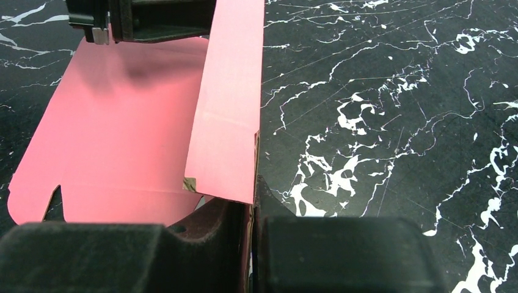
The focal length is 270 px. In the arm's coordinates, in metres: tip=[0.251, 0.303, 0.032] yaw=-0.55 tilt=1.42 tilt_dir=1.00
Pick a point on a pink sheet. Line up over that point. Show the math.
Pink sheet: at (225, 127)
Going straight down, the gripper lands at: (245, 180)
Offset right in the image: about -0.013 m
Offset up in the image: about -0.007 m (as if seen from straight overhead; perspective puts the point's pixel above the landing spot)
Image right, in the arm's axes = (cos(yaw), sin(yaw)) = (cos(-0.55), sin(-0.55)) = (0.853, -0.523)
Image up, in the arm's axes = (-sin(yaw), cos(yaw)) = (0.523, 0.853)
Move = offset right * image right + offset up * image up = -0.013 * (0.853, -0.523) + (-0.007) * (0.523, 0.853) = (-0.015, 0.001) m
Target = tip + move = (0.251, 0.303) + (-0.015, 0.001) = (0.236, 0.304) m
Distance to move = sqrt((-0.015)^2 + 0.001^2) = 0.015 m
Already lined up (within 0.02 m)? 0.015 < 0.02, so yes
